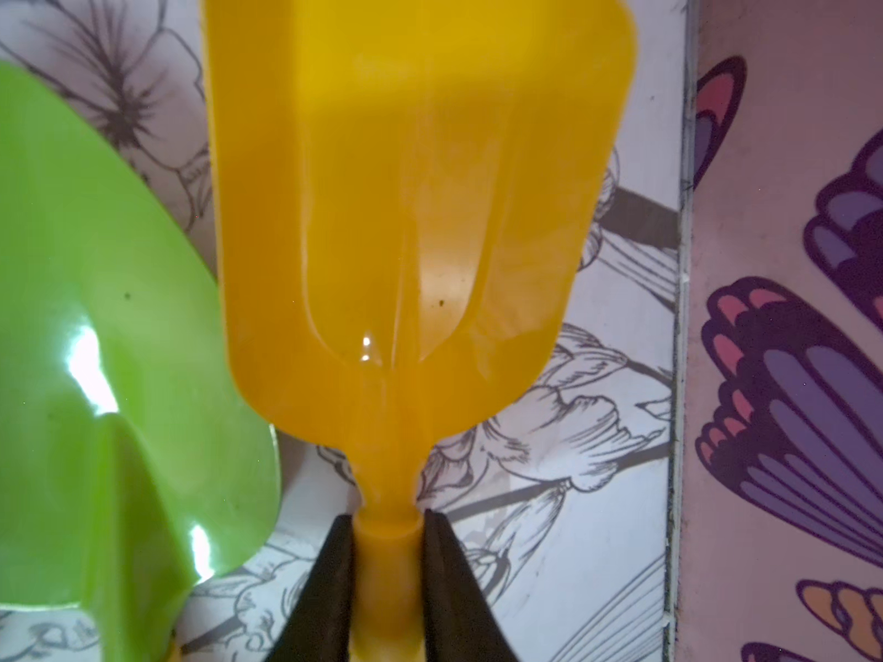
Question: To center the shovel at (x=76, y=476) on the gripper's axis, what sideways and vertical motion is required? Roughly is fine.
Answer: 3 in left, then 1 in up

